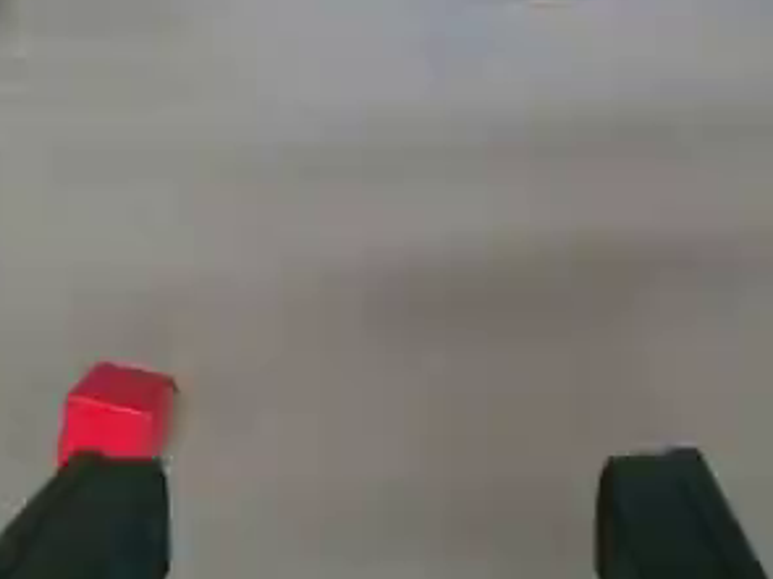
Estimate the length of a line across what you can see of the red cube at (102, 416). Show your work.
Real size ~ 5.8 cm
Edge pixels: (64, 411), (167, 425)
Size in pixels = sqrt((167 - 64)**2 + (425 - 411)**2) = 104 px
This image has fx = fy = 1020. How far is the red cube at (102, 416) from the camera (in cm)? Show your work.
Distance = focal length * real size / size in pixels = 1020 * 5.8 / 104 = 56.9 cm
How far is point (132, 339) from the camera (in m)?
0.61
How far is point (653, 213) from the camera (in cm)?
59.6
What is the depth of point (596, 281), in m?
0.60
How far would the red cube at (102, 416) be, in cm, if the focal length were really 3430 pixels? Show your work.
Distance = focal length * real size / size in pixels = 3430 * 5.8 / 104 = 191.3 cm
